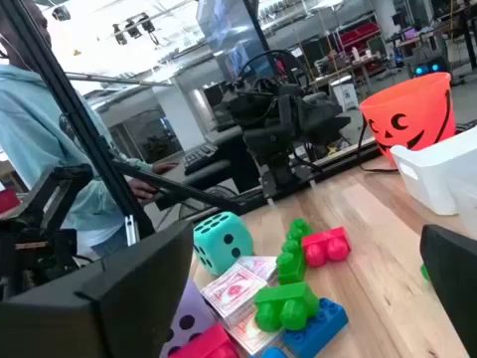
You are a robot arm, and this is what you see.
According to the wrist camera, the blue brick at (x=305, y=342) sits relative to the claw's center line at 19.7 cm down.
Along the gripper's pointing direction, the blue brick at (x=305, y=342) lies ahead of the fingertips by 13.8 cm.
The remaining forward travel before the fingers are even with the teal die is 35.8 cm.
The in-plane displacement between the gripper axis and the teal die amounts to 10.0 cm to the left and 22.4 cm down.
